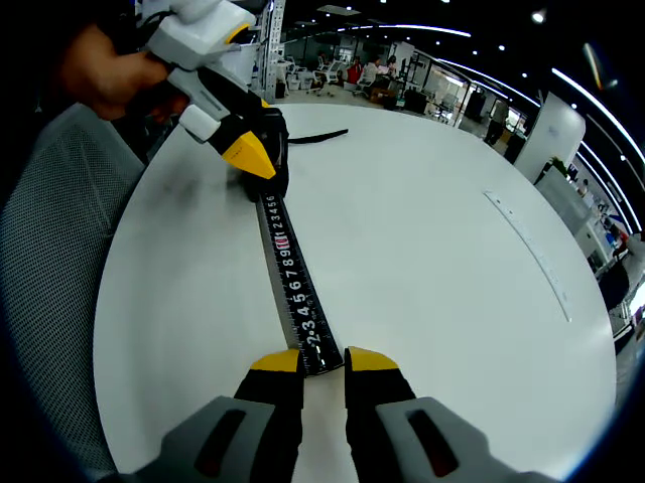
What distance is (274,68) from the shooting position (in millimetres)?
685

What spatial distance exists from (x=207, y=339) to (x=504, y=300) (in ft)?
0.926

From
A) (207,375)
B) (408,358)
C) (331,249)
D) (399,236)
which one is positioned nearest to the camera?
(207,375)

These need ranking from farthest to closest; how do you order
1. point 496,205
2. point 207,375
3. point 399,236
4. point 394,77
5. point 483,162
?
point 394,77 → point 483,162 → point 496,205 → point 399,236 → point 207,375

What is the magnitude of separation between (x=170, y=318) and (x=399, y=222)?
22.9cm

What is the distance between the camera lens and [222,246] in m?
0.169

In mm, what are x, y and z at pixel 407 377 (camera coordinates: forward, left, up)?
(120, -57, -89)

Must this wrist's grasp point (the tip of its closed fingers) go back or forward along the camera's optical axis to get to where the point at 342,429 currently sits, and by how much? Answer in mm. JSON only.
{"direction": "back", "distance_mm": 30}

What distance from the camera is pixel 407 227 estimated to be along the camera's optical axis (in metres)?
0.214

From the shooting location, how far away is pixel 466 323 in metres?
0.150

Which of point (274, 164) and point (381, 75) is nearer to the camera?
point (274, 164)

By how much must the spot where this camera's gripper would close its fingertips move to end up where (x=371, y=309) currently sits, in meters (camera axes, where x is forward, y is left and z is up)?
(0.026, -0.030, 0.017)

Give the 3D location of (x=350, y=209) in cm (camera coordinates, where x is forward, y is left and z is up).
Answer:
(21.8, -2.6, 4.0)

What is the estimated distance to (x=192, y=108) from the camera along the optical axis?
10.8 cm

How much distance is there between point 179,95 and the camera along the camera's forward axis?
104mm

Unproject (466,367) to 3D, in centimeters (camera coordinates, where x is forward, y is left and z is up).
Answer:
(12.4, -11.3, -9.6)

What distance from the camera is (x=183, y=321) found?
12.3 centimetres

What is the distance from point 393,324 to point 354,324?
0.030 meters

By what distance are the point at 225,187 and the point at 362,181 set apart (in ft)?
0.544

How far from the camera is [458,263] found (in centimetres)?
19.2

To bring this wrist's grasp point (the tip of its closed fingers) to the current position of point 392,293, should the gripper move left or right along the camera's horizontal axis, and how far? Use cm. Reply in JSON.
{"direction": "right", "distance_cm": 5.0}

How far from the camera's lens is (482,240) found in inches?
8.79

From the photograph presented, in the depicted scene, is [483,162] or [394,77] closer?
[483,162]

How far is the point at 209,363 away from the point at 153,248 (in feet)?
0.411

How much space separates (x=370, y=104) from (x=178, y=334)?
4.348 m

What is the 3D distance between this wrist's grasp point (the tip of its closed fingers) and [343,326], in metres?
0.019

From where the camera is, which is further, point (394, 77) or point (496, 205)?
point (394, 77)
